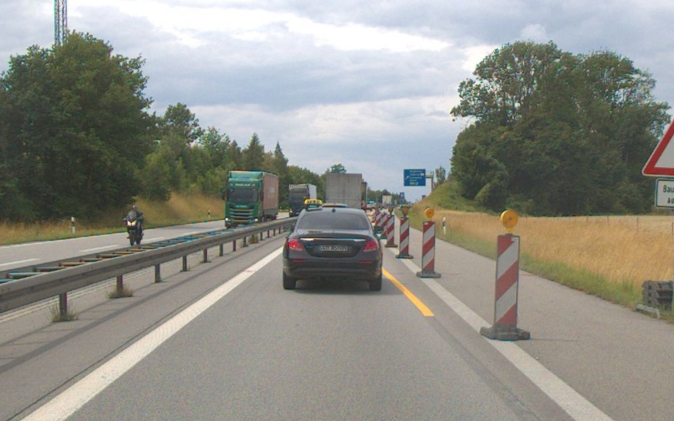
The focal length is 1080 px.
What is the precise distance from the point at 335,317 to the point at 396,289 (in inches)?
201

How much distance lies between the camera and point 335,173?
76.6 metres

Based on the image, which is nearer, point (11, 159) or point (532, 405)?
point (532, 405)

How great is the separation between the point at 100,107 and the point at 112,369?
231ft

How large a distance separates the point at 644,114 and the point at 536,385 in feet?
24.1

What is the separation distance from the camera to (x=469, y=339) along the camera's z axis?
12.7m

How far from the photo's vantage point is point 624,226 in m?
51.1

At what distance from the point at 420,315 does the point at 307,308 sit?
1.83 m

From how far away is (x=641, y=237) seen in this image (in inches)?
1823

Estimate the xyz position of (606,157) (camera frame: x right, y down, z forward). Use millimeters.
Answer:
(3958, -735, 15769)

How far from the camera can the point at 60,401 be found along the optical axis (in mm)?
8342

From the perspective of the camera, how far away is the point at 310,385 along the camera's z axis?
9.25 meters

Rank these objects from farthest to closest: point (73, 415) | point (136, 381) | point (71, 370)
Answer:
point (71, 370)
point (136, 381)
point (73, 415)

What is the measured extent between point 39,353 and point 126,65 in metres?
70.6

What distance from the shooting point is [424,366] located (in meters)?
10.5

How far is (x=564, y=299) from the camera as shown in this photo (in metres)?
18.4

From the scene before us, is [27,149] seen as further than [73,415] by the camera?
Yes

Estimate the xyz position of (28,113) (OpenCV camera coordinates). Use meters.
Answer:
(-21.32, -6.44, 74.81)

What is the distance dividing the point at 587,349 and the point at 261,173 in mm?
68569

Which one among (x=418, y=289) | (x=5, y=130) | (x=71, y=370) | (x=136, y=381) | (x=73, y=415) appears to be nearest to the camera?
(x=73, y=415)

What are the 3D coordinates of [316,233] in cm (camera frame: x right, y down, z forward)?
(-38, 41, 1993)

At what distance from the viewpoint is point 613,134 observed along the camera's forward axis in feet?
51.5

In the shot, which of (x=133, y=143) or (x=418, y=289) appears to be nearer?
(x=418, y=289)
